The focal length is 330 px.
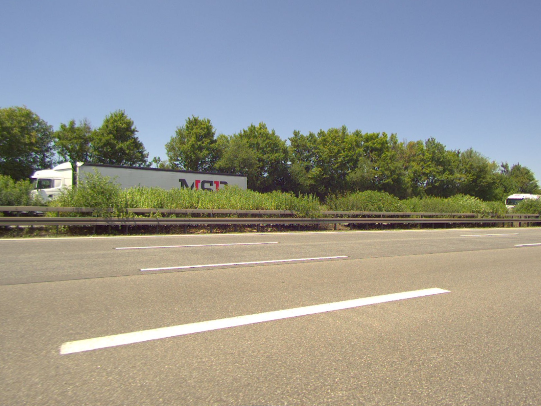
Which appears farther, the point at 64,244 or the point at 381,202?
the point at 381,202

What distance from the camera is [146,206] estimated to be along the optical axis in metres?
15.1

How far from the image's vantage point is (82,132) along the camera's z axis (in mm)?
34234

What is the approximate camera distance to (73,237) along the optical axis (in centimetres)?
1204

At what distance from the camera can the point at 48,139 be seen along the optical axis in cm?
3302

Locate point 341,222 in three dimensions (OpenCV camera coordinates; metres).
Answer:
(4.70, 1.26, 22.37)

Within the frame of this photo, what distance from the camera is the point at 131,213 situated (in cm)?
1468

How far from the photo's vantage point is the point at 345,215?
2060cm

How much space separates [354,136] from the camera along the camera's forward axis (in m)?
57.3

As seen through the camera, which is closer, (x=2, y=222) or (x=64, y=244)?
(x=64, y=244)

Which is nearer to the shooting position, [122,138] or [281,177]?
[122,138]

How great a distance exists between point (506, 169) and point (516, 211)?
56.9 meters

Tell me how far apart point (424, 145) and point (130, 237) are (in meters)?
63.3

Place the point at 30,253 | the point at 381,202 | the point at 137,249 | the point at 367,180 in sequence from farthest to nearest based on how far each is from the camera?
the point at 367,180 > the point at 381,202 > the point at 137,249 > the point at 30,253

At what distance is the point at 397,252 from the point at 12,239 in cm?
1293

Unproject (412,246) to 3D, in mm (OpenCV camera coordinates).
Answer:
(5102, 1517, 12132)

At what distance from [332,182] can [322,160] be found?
14.2 ft

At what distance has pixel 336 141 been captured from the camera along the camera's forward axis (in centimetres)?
5174

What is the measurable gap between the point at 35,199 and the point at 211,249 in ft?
29.7

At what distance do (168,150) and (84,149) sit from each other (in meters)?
9.88

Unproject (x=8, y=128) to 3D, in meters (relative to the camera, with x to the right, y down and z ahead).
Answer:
(-24.59, -6.72, 30.53)

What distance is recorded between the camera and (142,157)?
3806 cm

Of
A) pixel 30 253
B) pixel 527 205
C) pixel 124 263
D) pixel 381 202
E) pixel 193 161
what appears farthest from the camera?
pixel 193 161
